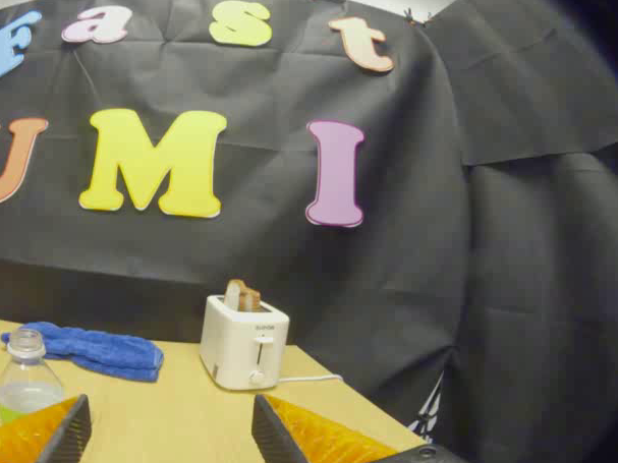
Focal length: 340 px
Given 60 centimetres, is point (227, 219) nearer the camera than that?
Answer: nope
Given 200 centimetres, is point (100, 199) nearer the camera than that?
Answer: yep
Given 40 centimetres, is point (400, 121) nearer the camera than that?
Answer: nope
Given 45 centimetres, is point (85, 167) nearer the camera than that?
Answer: nope
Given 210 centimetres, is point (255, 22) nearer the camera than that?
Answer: yep
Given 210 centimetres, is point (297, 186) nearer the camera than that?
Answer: yep
